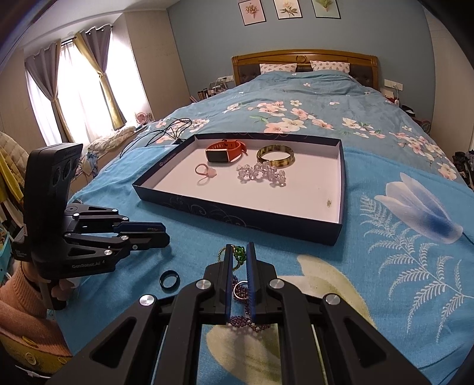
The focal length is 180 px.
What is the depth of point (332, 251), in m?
0.151
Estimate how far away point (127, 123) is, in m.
2.024
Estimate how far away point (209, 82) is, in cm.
224.7
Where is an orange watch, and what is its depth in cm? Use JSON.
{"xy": [222, 151], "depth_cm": 29.0}
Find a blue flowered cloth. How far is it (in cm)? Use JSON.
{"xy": [374, 262], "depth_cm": 13.0}
